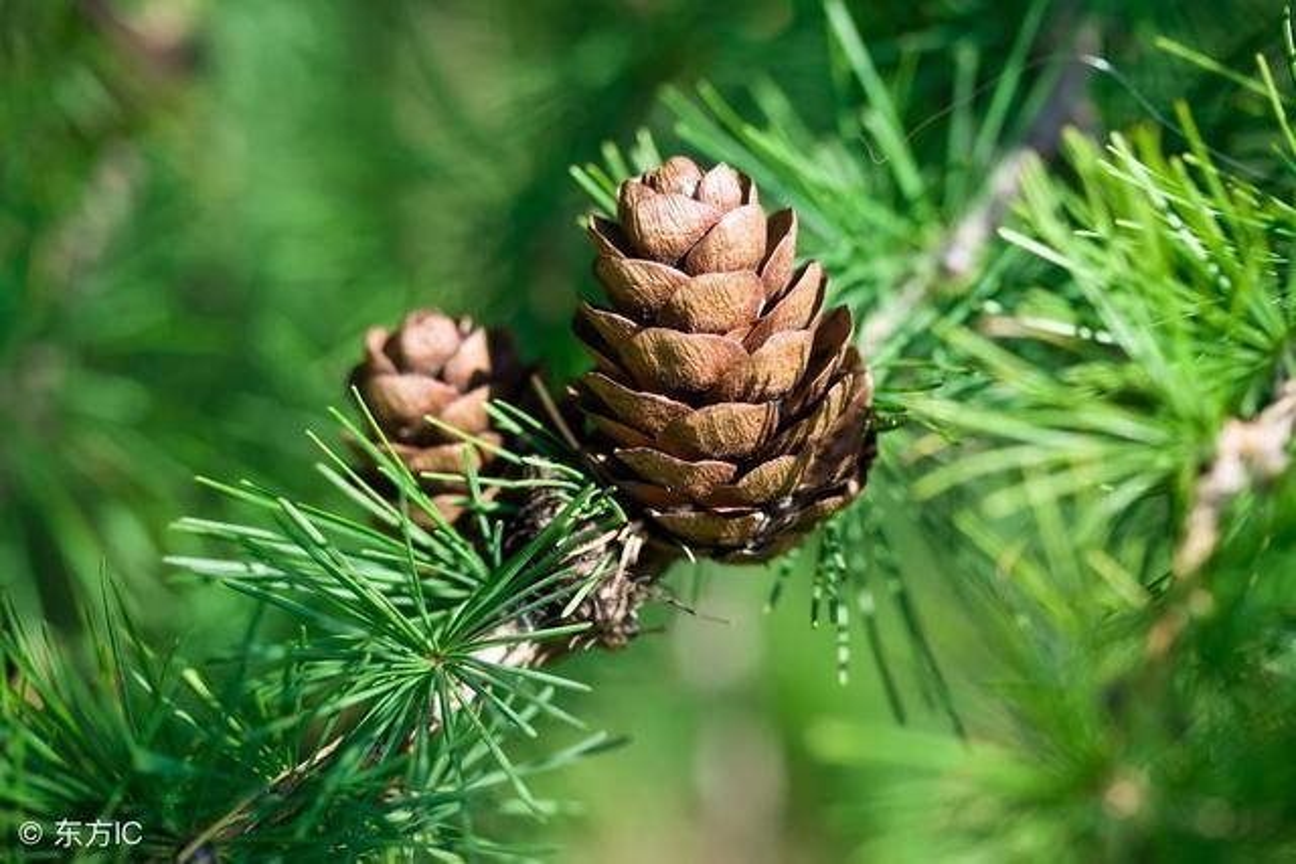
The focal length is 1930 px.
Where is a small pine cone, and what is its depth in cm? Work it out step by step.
Location: (721, 367)
Endpoints: (661, 168), (774, 553)
Span in the image = sqrt((774 - 661)**2 + (553 - 168)**2) = 401 px
Actual span ~ 3.1 cm
Distance = focal length * actual span / span in the image = 1930 * 3.1 / 401 = 14.9 cm
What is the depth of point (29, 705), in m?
0.148
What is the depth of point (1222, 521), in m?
0.138
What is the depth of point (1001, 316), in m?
0.174
